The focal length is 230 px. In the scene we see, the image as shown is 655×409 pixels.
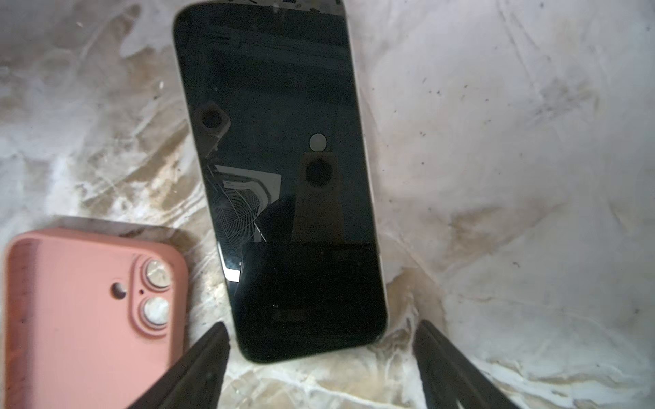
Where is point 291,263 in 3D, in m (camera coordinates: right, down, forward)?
(-0.015, 0.027, 0.108)

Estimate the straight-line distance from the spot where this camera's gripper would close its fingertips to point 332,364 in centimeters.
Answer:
3.2

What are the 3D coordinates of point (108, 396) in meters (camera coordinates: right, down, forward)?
(-0.106, 0.090, 0.113)

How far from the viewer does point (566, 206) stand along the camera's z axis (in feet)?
0.364

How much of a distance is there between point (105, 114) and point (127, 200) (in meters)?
0.037

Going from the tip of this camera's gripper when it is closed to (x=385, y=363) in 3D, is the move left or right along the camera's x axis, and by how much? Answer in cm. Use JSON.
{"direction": "right", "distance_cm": 3.2}

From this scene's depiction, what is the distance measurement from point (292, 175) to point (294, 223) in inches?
0.82

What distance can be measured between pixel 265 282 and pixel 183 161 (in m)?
0.064

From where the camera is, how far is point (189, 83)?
3.96 inches

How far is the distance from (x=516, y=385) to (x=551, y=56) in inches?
5.99

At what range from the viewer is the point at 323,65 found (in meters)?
0.102

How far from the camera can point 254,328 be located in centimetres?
11.0

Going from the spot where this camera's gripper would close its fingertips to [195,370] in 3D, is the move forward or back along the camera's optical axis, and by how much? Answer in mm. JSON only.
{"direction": "back", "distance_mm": 24}

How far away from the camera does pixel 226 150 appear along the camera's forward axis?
10.3cm

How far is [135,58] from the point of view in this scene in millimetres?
100

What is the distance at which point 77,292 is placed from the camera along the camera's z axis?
4.16 inches

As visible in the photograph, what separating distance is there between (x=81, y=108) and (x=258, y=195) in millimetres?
85

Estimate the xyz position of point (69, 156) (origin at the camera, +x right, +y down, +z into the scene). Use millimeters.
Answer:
(-114, -19, 102)

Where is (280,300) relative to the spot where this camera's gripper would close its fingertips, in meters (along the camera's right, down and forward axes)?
(-0.019, -0.007, 0.015)

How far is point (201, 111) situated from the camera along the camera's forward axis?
0.333ft

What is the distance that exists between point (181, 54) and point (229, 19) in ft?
0.083

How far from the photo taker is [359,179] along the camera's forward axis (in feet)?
0.350
